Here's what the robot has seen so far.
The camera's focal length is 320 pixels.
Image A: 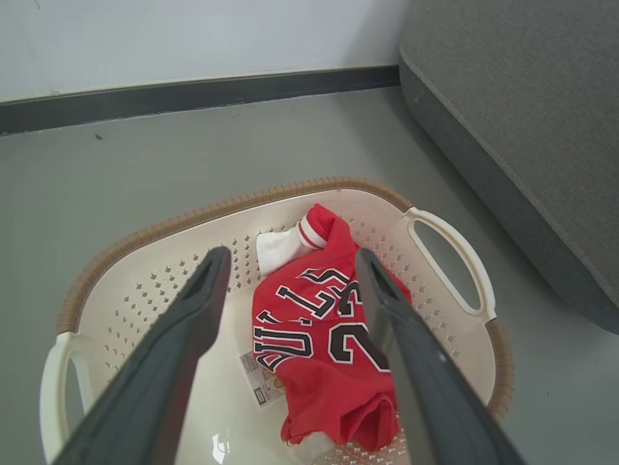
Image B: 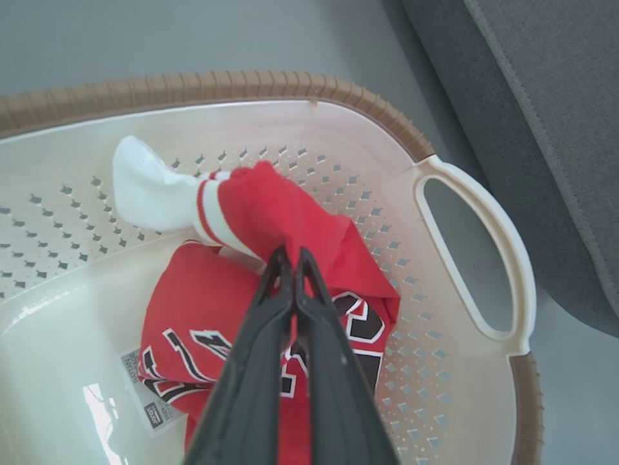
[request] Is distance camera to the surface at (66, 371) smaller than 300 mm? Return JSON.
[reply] {"answer": true}
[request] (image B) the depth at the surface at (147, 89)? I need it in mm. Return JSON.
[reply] {"answer_mm": 118}
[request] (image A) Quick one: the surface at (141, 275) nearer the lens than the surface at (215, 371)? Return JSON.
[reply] {"answer": true}
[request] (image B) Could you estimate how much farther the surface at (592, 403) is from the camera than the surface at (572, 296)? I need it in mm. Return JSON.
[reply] {"answer_mm": 139}
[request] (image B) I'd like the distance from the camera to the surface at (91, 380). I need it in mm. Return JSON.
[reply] {"answer_mm": 204}
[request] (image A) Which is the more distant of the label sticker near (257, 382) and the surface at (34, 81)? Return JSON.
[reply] {"answer": "surface at (34, 81)"}
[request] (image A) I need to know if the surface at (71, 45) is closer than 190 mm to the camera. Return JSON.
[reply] {"answer": false}
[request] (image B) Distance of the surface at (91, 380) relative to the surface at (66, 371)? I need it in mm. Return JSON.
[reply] {"answer_mm": 18}
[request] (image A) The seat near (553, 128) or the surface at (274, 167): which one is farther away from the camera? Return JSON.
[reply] {"answer": "surface at (274, 167)"}
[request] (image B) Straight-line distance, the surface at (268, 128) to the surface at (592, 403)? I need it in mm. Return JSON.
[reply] {"answer_mm": 620}
